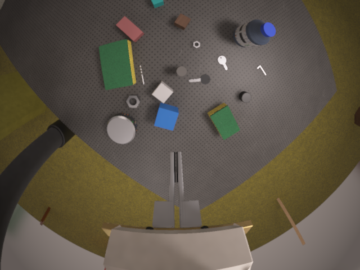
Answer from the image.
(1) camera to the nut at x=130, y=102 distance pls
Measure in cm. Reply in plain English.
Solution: 37.4cm.
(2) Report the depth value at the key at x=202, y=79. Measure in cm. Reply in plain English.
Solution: Looks like 36.4cm.
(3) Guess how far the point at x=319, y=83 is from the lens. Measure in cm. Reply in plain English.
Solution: Looks like 37.0cm.
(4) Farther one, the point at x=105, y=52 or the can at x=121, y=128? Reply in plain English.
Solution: That's the can at x=121, y=128.
